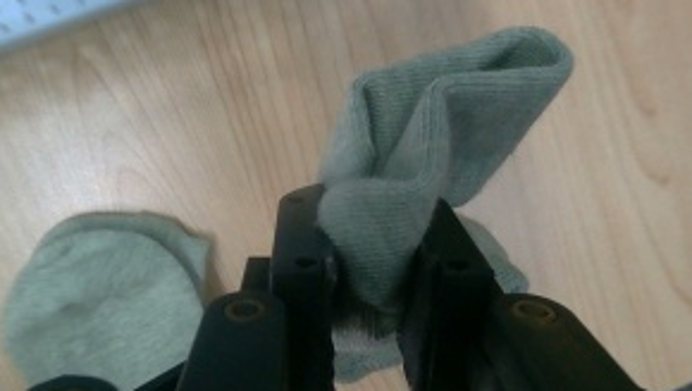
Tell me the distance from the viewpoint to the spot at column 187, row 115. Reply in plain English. The distance between the lens and the spot at column 187, row 115 is 0.201 m.
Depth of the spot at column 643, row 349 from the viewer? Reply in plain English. Looking through the camera, the spot at column 643, row 349 is about 0.271 m away.
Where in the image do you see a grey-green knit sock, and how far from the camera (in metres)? column 435, row 158, 0.090 m
